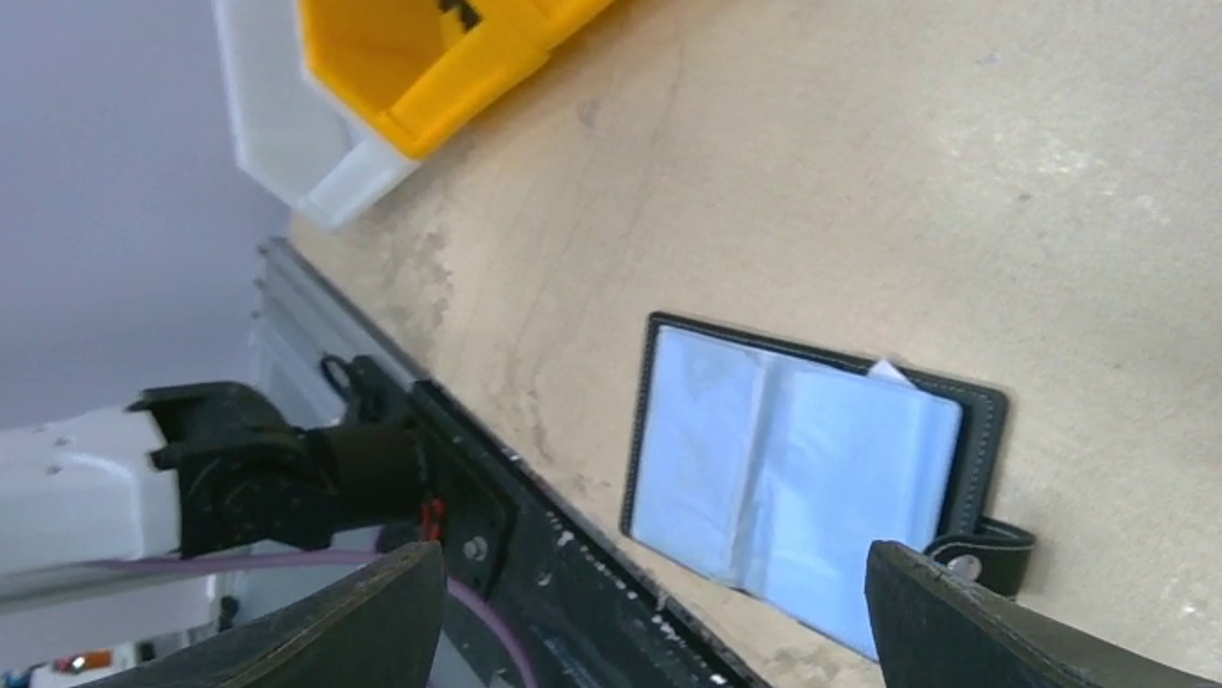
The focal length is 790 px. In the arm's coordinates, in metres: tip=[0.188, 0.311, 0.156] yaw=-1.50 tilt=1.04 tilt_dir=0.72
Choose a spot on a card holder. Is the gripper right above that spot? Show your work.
Card holder: pixel (988, 548)
Spot straight below the gripper: (974, 493)
Gap right in the image ≈ 0.012 m
Gap up in the image ≈ -0.013 m
Image right, in the arm's axes = (cos(yaw), sin(yaw)) = (cos(-1.50), sin(-1.50)) = (0.071, -0.997)
Image up, in the arm's axes = (-sin(yaw), cos(yaw)) = (0.997, 0.071)
Move = gap right · image right + gap up · image up = 0.012 · (0.071, -0.997) + (-0.013) · (0.997, 0.071) = (-0.012, -0.013) m
Goal = tip + move = (0.188, 0.311) + (-0.012, -0.013) = (0.176, 0.298) m
Distance to move = √((-0.012)² + (-0.013)²) = 0.018 m
Lined up (within 0.02 m)? 0.018 < 0.02, so yes
